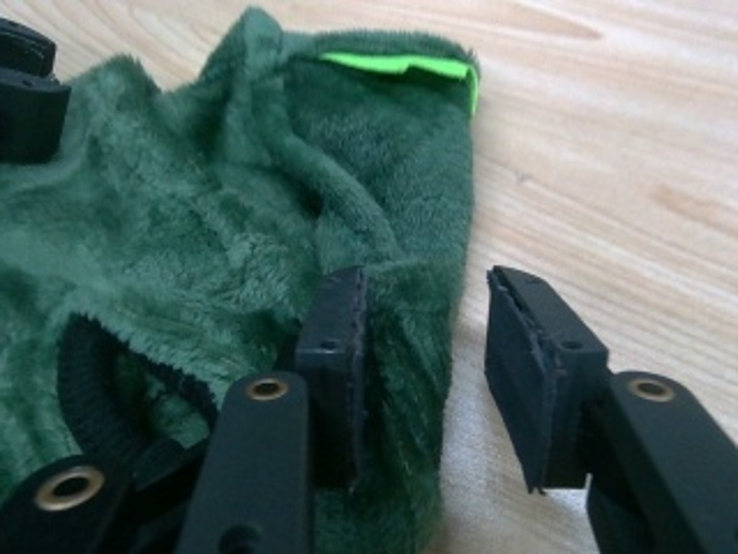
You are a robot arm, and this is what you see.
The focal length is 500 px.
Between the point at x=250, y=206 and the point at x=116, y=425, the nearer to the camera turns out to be the point at x=116, y=425.
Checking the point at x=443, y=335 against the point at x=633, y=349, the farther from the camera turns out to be the point at x=633, y=349.
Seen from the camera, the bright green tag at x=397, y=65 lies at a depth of 4.5 inches.
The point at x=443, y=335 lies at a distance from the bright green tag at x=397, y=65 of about 2.5 inches.
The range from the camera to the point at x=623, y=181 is 5.3 inches.
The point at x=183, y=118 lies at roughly 5.6 inches from the camera.
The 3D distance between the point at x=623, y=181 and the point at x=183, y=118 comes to 4.9 inches.
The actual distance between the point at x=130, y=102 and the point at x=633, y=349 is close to 5.6 inches.
